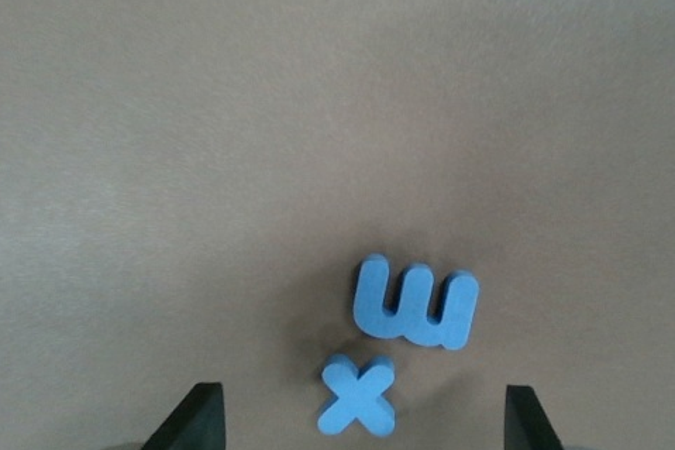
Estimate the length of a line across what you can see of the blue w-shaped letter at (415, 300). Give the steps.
Real size ≈ 2.3 cm
Edges: (408, 339), (422, 265)
Size in pixels = √((422 - 408)² + (339 - 265)²) = 75 px
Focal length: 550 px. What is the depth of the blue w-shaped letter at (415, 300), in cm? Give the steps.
Distance = focal length · real size / size in pixels = 550 · 2.3 / 75 = 16.9 cm
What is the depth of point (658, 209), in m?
0.169
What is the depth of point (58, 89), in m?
0.158
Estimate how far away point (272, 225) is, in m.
0.167
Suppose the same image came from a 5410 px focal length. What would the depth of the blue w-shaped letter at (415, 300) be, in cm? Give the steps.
Distance = focal length · real size / size in pixels = 5410 · 2.3 / 75 = 165.9 cm
